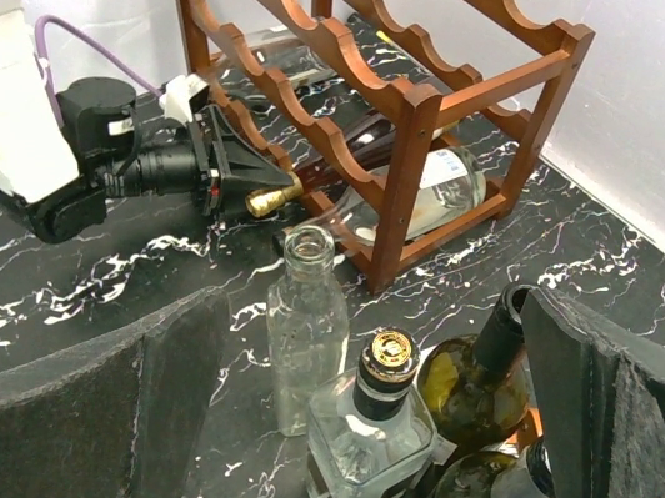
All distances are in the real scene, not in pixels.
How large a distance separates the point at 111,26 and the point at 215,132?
270 mm

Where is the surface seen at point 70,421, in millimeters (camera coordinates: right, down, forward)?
(-36, 24, 82)

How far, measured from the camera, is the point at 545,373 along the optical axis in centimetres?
12.5

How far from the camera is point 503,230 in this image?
0.68 meters

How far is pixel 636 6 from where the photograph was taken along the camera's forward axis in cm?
58.8

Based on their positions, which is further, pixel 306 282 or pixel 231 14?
pixel 231 14

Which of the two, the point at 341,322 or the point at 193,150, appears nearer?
the point at 341,322

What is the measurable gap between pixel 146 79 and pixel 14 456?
839 mm

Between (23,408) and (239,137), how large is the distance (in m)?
0.57

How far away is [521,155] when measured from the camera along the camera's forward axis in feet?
1.97

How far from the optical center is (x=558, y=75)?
0.50 meters

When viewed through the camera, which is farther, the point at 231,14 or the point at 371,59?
the point at 371,59

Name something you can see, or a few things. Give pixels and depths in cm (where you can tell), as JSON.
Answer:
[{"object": "gold cap", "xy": [273, 196], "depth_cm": 63.5}, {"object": "clear bottle", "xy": [444, 180]}]

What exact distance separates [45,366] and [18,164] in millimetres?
438

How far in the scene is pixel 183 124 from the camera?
61.6 cm

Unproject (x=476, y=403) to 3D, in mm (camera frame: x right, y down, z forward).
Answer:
(88, 94, 323)

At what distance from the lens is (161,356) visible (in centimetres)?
11.1

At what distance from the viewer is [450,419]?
33.2 centimetres
